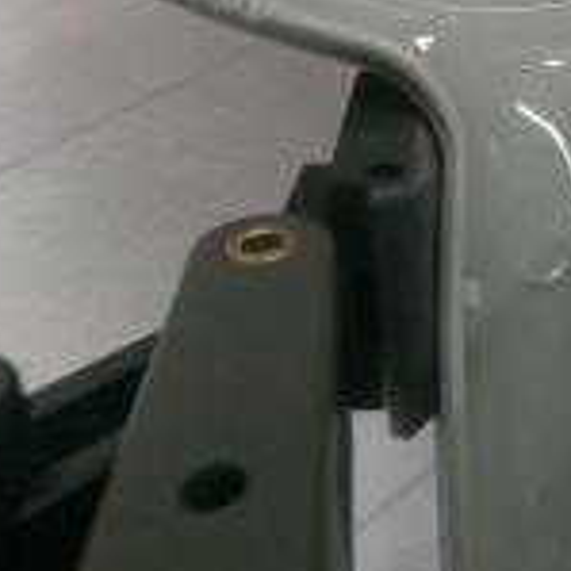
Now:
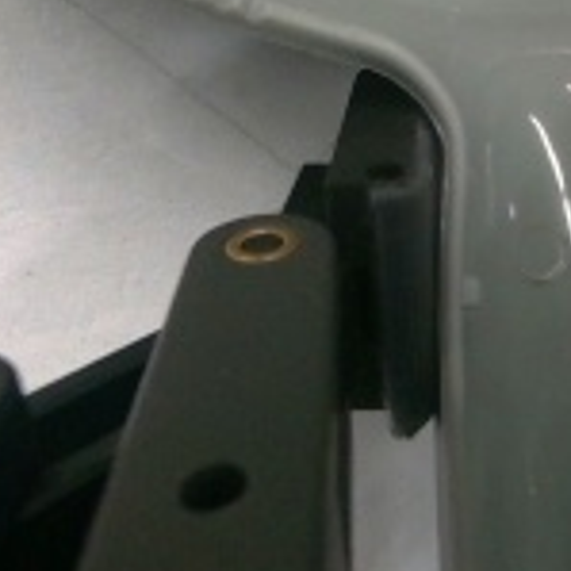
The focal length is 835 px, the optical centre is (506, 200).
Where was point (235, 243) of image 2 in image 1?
on the gripper
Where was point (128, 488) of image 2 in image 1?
on the gripper
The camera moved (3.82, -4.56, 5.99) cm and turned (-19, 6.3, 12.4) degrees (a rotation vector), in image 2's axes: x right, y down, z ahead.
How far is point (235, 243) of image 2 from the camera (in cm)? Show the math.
Same point in image 1: it moves with the camera, so can't triangulate
Estimated depth ≈ 7.5 cm
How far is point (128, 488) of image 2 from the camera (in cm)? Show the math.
Same point in image 1: it moves with the camera, so can't triangulate
Estimated depth ≈ 5.1 cm
